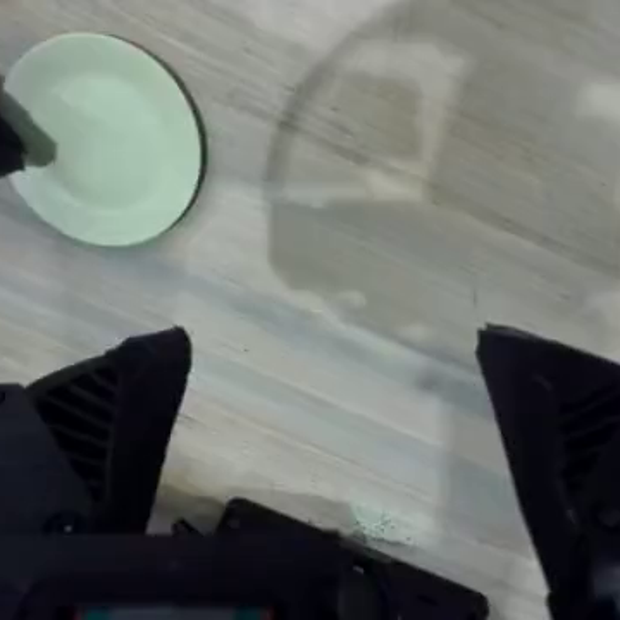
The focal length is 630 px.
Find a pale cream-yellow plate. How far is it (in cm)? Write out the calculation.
Location: (107, 140)
Endpoints: (99, 34), (115, 247)
Apparent size = √((115 - 99)² + (247 - 34)²) = 214 px
Physical size ≈ 11.4 cm
Distance = focal length · physical size / apparent size = 630 · 11.4 / 214 = 33.6 cm
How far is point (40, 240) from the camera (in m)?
0.38
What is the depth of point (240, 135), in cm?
34.4
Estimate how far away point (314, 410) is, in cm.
40.6
